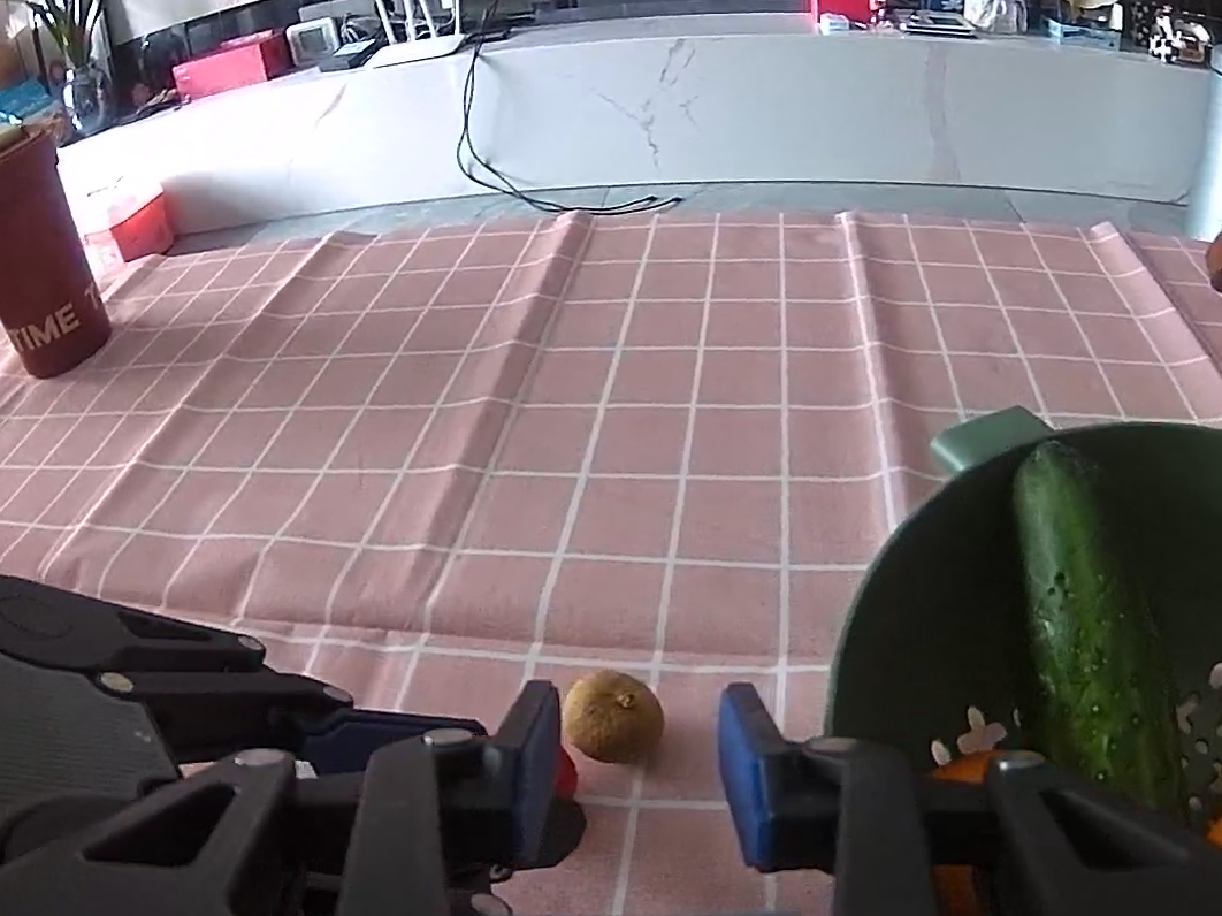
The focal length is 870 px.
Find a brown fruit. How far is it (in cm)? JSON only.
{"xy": [612, 716], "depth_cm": 22.1}
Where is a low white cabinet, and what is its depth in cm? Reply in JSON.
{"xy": [771, 92], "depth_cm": 146.7}
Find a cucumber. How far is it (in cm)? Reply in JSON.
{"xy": [1093, 633], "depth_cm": 16.6}
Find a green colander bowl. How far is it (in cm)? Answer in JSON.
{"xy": [898, 598], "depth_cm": 17.6}
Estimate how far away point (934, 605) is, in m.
0.186
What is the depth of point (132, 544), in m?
0.320
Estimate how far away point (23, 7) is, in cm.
153.3
